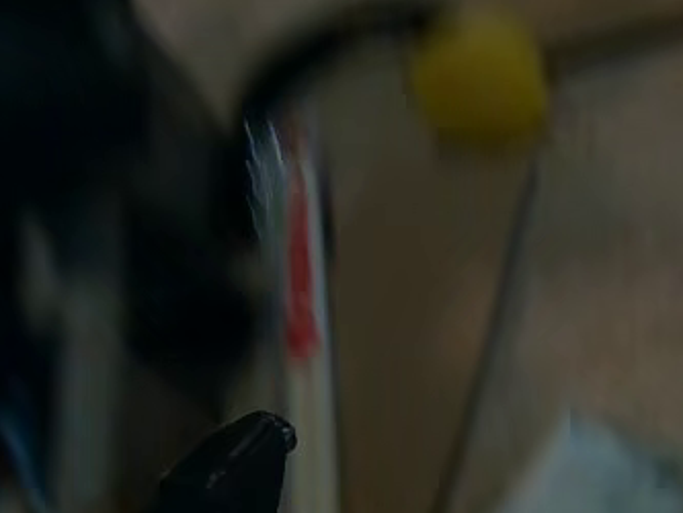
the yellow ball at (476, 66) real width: 3 centimeters
